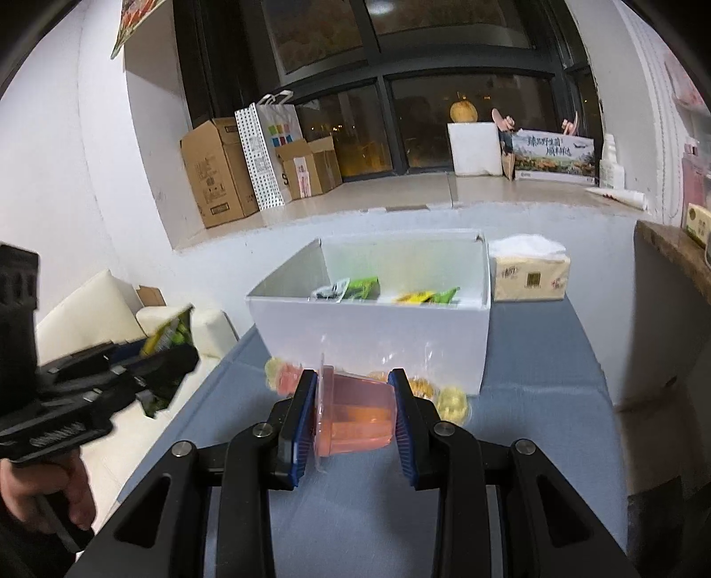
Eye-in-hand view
**Question:** Does the tissue pack at <529, 276> or the pink jelly cup at <356, 420> sit farther from the camera? Use a full sentence.
**Answer:** Out of the tissue pack at <529, 276> and the pink jelly cup at <356, 420>, the one further from the camera is the tissue pack.

**Question:** Measure the tissue pack at <529, 276> to the pink jelly cup at <356, 420>, straight line. Use a full sentence.
**Answer:** A string stretched from the tissue pack at <529, 276> to the pink jelly cup at <356, 420> would measure 0.39 m.

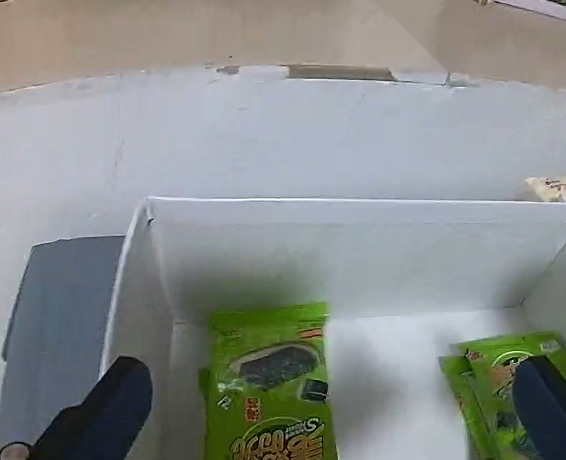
**Question:** Does the spot at pixel <439, 87> or the white open box at <344, 232> sit farther from the camera? Use a full sentence.
**Answer:** Out of the spot at pixel <439, 87> and the white open box at <344, 232>, the one further from the camera is the spot at pixel <439, 87>.

**Question:** Measure the white open box at <344, 232> to the spot at pixel <90, 192>, straight line. Use a full sentence.
**Answer:** A string stretched from the white open box at <344, 232> to the spot at pixel <90, 192> would measure 0.24 m.

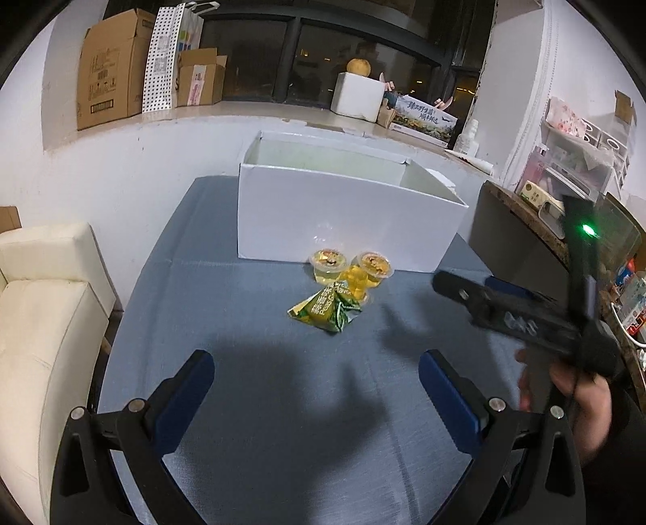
**Question:** Does the spot at pixel <342, 99> or the white box at <343, 218> sit farther from the camera? Use a full sentence.
**Answer:** Out of the spot at pixel <342, 99> and the white box at <343, 218>, the one further from the camera is the spot at pixel <342, 99>.

**Question:** Measure the white box at <343, 218> to the spot at pixel <342, 99>, straight line. Use a full sentence.
**Answer:** A string stretched from the white box at <343, 218> to the spot at pixel <342, 99> would measure 0.76 m.

